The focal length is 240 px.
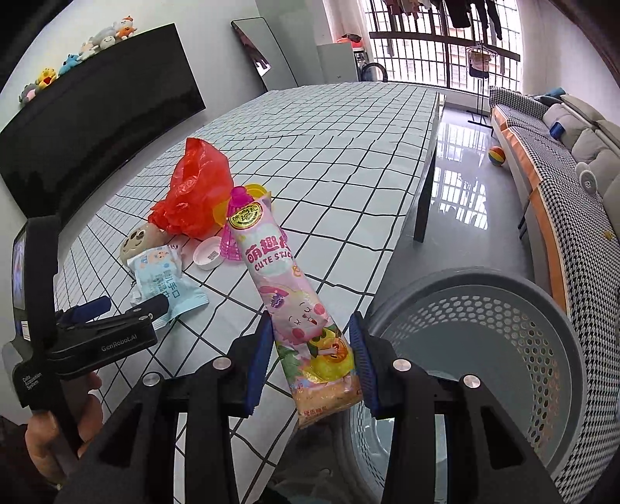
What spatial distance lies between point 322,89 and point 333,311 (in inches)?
35.30

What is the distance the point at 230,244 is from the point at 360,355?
0.170 meters

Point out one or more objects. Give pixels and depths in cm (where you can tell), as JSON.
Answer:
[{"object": "black screen", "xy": [97, 155]}, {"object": "sofa", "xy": [562, 163]}, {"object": "long pink snack wrapper", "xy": [287, 287], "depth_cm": 11.2}, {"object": "grey perforated bin", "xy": [484, 349], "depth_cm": 24.1}]

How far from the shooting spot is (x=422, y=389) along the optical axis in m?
0.062

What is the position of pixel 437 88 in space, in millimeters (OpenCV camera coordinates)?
(1829, -2534, 2378)

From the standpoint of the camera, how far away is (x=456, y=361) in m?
0.277

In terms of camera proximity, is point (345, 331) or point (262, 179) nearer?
point (345, 331)

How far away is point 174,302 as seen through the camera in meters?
0.193

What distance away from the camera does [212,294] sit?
0.216 meters

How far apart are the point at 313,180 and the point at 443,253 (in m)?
1.006

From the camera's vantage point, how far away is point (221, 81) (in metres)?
1.408

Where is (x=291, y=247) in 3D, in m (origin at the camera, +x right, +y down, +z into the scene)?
(-0.019, -0.016, 0.232)

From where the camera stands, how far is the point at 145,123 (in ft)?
3.375

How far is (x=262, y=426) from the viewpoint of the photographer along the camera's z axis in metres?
0.129

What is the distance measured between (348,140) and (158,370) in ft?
1.357

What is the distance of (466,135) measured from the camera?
6.041 ft

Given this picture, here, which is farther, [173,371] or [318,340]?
[173,371]
